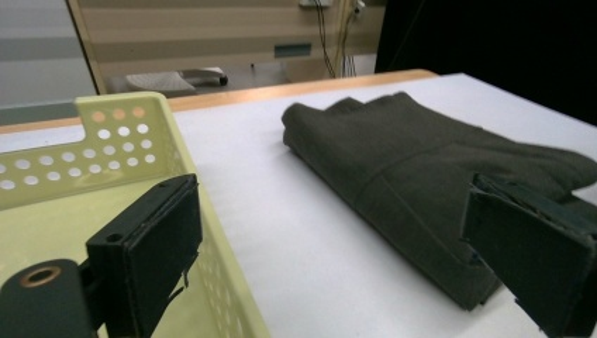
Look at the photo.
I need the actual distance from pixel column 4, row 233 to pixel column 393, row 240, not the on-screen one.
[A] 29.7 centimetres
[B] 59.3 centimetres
[A] 29.7 centimetres
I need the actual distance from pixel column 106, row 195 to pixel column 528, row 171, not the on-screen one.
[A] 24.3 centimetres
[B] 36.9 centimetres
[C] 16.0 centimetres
[B] 36.9 centimetres
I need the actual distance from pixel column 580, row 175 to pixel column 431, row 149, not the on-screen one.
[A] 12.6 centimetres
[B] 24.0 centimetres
[A] 12.6 centimetres
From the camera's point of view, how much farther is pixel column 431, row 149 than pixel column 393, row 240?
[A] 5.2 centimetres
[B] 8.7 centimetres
[A] 5.2 centimetres
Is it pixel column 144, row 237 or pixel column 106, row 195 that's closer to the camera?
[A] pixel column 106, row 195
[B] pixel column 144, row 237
[B] pixel column 144, row 237
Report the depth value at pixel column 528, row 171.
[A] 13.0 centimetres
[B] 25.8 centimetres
[B] 25.8 centimetres
